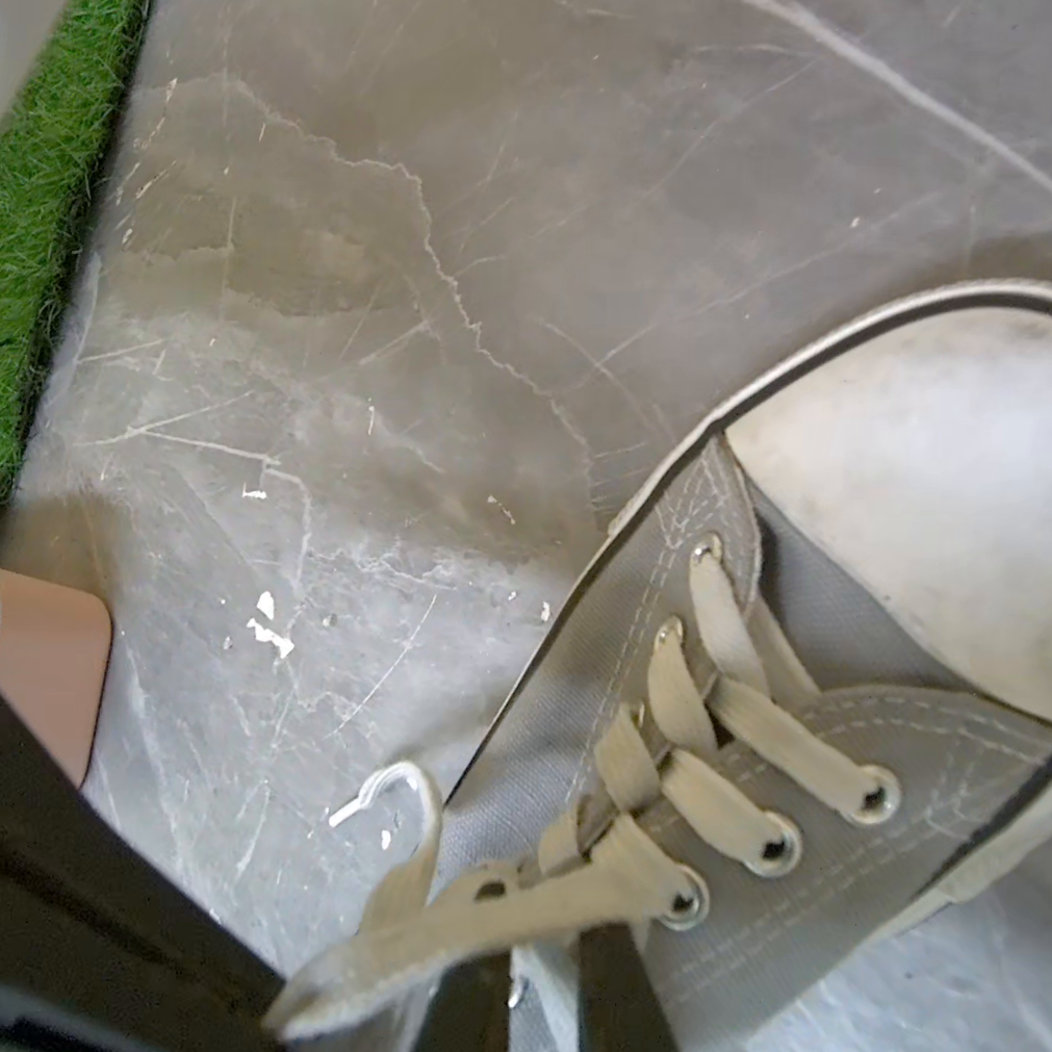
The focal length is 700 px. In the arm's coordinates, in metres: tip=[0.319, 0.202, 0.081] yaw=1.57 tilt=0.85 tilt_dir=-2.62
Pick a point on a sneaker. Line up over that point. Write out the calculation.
Sneaker: pixel (866, 648)
Where the gripper would land: (565, 903)
Offset right in the image ≈ 0.042 m
Offset up in the image ≈ 0.035 m
Image right, in the arm's axes = (cos(yaw), sin(yaw)) = (cos(1.57), sin(1.57)) = (0.001, 1.000)
Image up, in the arm's axes = (-sin(yaw), cos(yaw)) = (-1.000, 0.001)
Move = offset right * image right + offset up * image up = 0.042 * (0.001, 1.000) + 0.035 * (-1.000, 0.001) = (-0.035, 0.042) m
New position = tip + move = (0.319, 0.202) + (-0.035, 0.042) = (0.284, 0.244) m
Length of the move = sqrt((-0.035)^2 + 0.042^2) = 0.055 m
Lined up to begin with (within 0.02 m)? 0.055 >= 0.02, so no
